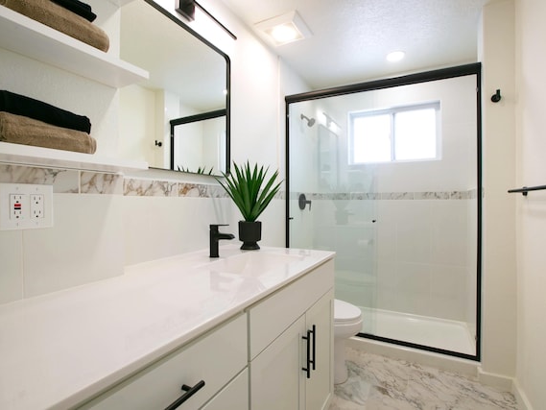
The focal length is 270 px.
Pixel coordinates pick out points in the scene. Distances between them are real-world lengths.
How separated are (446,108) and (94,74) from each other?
8.40 feet

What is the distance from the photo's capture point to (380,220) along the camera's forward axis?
8.19 feet

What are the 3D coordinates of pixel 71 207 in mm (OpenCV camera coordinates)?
(-633, 9, 867)

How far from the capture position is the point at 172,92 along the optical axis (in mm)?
1317

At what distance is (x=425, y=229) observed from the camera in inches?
95.2

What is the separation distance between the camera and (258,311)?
0.81 m

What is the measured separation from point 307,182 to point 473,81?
143 cm

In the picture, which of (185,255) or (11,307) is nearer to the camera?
(11,307)

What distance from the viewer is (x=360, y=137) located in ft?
8.13

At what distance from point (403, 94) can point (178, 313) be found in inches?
102

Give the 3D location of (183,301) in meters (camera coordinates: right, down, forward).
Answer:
(-0.24, 0.26, 0.74)

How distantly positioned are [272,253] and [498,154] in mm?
1503

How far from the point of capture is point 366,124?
2.45 metres

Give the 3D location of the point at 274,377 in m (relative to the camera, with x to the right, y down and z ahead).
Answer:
(0.01, 0.57, 0.91)

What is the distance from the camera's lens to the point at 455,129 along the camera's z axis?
7.63ft

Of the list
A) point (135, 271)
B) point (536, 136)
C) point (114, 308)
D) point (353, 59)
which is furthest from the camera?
point (353, 59)

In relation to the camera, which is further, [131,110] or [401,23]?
[401,23]

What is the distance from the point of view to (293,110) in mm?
2477

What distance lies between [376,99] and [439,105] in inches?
22.3

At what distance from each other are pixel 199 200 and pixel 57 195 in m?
0.68

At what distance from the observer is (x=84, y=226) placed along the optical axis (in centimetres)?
90

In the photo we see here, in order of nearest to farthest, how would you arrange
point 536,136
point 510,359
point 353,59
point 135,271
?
point 135,271 < point 536,136 < point 510,359 < point 353,59
